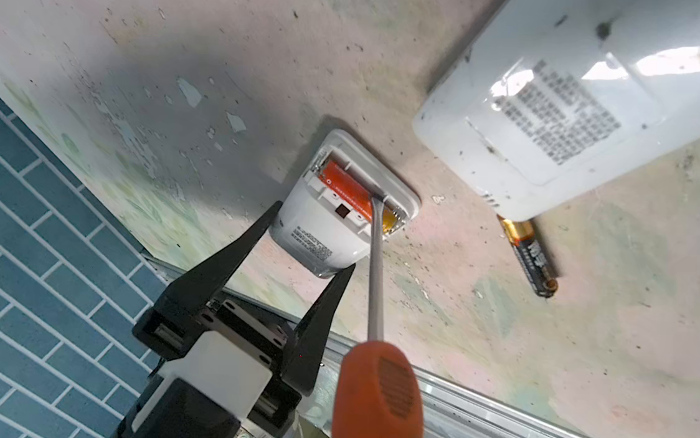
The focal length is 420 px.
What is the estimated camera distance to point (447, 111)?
0.428ft

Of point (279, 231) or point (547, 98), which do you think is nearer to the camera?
point (547, 98)

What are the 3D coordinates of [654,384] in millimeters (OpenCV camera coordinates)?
(140, 71, 186)

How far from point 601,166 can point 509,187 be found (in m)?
0.029

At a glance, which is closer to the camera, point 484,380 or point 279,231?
point 279,231

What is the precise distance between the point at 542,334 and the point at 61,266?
73.7 centimetres

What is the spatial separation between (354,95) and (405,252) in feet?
0.312

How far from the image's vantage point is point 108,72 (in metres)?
0.309

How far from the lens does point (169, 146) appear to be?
0.339 meters

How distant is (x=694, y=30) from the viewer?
8.0 centimetres

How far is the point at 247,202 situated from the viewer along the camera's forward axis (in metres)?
0.324

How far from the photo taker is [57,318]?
2.280 feet

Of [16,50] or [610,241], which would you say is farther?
[16,50]

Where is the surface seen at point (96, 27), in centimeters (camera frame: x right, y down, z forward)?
(-15.8, -11.2, 27.4)

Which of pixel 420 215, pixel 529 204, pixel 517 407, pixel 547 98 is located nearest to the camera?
pixel 547 98

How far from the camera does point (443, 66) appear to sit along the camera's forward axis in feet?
0.463

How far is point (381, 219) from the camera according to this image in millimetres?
188

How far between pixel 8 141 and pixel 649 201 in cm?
78.0

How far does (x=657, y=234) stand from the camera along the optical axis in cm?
13.5

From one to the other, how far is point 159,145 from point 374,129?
23.6 cm

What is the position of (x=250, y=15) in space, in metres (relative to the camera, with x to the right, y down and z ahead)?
(-0.041, -0.080, 0.181)

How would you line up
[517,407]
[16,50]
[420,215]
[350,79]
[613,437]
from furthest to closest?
[16,50] > [517,407] > [613,437] > [420,215] > [350,79]

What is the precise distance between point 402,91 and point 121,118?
29.4 centimetres
